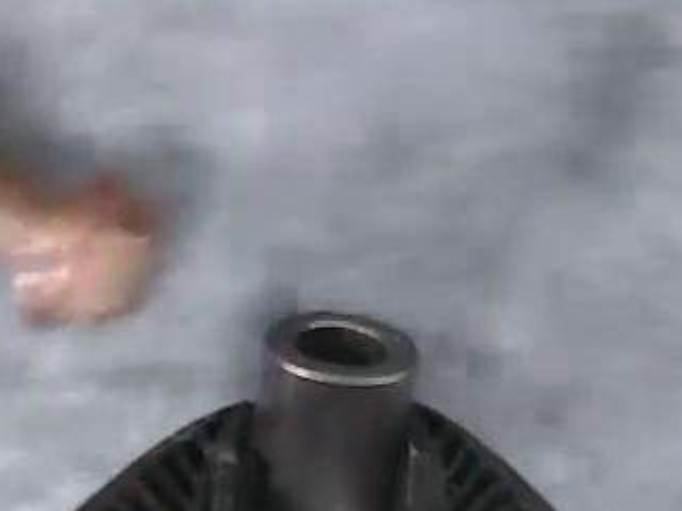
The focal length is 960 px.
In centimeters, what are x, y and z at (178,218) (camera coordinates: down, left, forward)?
(-0.5, 2.1, 12.7)

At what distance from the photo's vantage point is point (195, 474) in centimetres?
11.1

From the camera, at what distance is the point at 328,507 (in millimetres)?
113

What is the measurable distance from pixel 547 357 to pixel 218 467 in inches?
1.88

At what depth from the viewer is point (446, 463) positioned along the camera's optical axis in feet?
0.373

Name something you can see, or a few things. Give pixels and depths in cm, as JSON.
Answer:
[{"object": "upright sleeve", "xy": [334, 387], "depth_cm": 10.7}]

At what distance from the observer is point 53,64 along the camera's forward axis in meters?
0.122

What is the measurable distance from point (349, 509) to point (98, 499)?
0.029 meters

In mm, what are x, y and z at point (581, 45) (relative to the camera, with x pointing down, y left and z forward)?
(-26, -30, 119)

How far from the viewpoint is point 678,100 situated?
0.395 ft

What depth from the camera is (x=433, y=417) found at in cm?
12.3

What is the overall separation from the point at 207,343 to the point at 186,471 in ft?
0.079

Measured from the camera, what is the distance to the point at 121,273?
11.2cm

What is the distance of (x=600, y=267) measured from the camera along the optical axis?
12.7 centimetres
